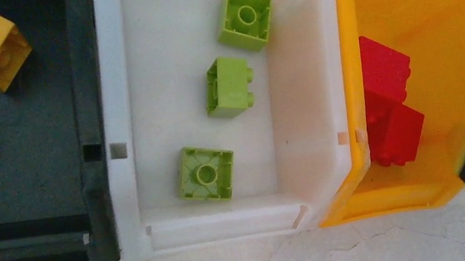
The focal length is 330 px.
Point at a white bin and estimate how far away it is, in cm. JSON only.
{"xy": [109, 97], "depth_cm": 13.6}
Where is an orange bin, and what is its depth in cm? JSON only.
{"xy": [417, 22], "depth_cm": 25.7}
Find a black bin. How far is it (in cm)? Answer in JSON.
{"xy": [42, 181], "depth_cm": 19.2}
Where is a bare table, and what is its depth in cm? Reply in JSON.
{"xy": [400, 256], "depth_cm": 28.7}
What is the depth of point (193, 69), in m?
0.225
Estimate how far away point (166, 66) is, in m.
0.218
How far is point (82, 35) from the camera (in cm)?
13.3
